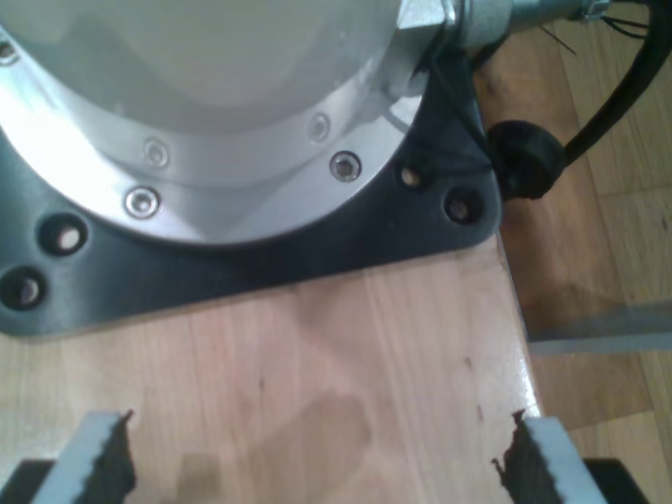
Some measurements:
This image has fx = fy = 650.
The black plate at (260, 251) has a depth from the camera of 0.182 meters.
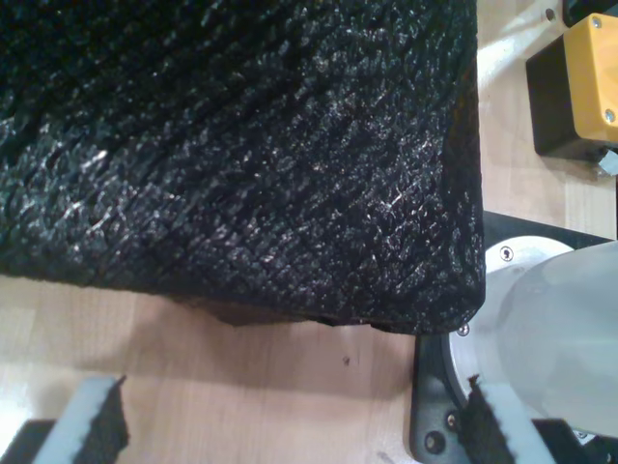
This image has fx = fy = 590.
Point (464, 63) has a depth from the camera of 0.268 meters.
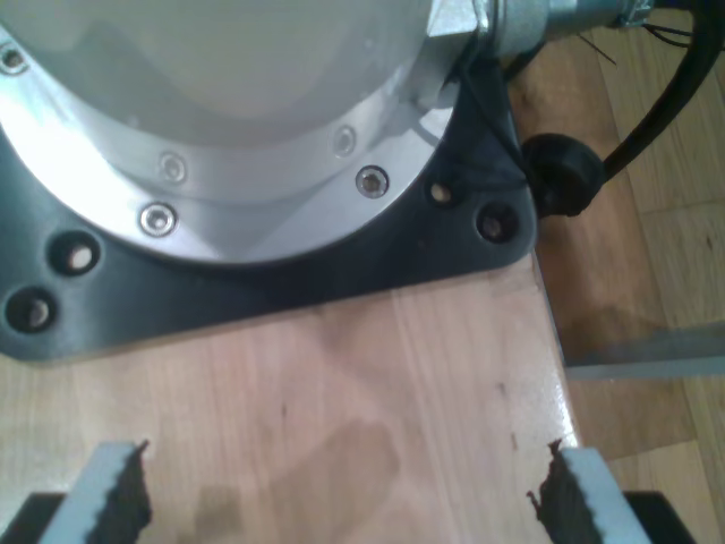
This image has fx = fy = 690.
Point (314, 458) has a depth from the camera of 0.182 meters.
